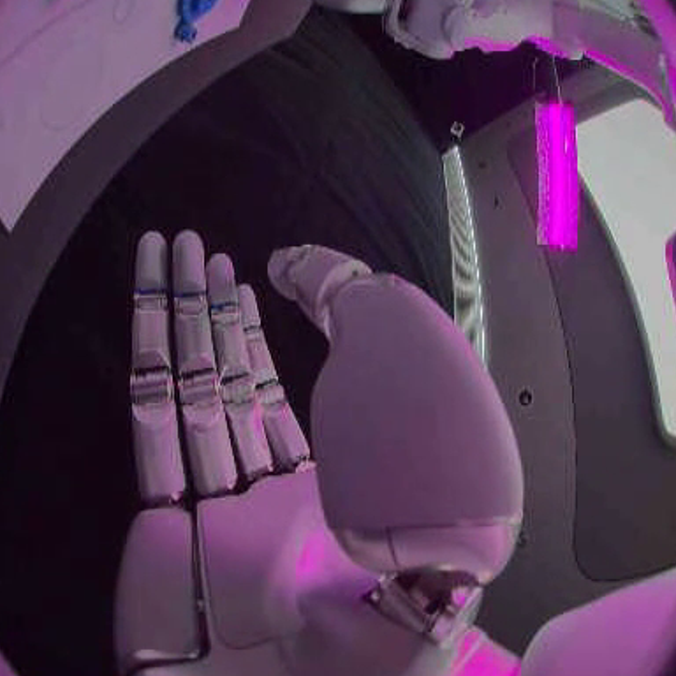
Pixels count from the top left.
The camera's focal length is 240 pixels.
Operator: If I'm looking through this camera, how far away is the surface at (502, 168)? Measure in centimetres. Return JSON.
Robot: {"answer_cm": 196.5}
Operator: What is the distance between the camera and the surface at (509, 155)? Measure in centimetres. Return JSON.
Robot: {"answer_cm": 193.3}
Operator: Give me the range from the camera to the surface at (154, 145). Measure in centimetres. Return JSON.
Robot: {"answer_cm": 22.9}
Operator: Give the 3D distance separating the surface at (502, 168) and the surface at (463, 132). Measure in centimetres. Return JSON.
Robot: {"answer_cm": 78.4}
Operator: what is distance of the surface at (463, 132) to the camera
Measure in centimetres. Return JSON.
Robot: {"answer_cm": 238.3}
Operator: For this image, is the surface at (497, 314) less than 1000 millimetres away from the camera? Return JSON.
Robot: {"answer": false}
